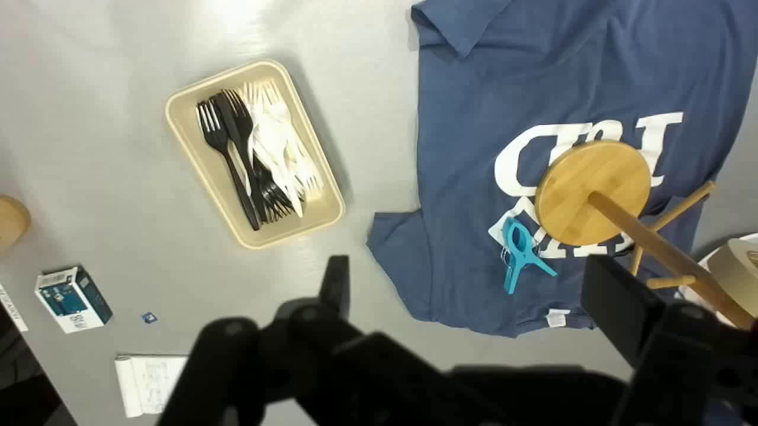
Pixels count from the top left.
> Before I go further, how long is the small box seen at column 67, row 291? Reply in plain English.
Maybe 10.2 centimeters.
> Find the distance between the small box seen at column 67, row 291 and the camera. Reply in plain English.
Estimated at 63.4 centimeters.
